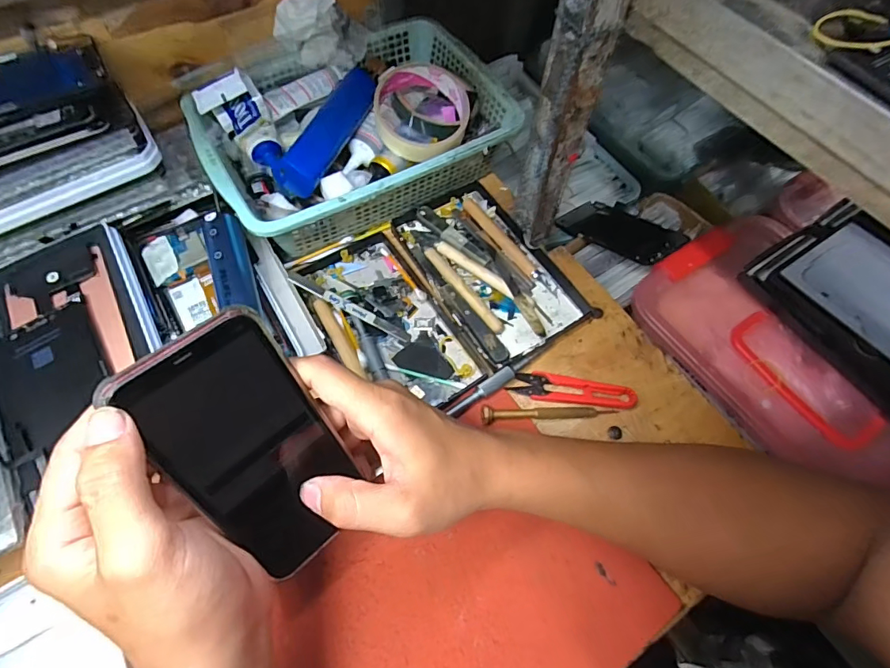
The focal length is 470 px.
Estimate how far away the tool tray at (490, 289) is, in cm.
43.2
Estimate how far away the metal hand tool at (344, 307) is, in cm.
40.0
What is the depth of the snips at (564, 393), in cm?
38.1
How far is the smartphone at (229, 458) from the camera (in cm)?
25.3
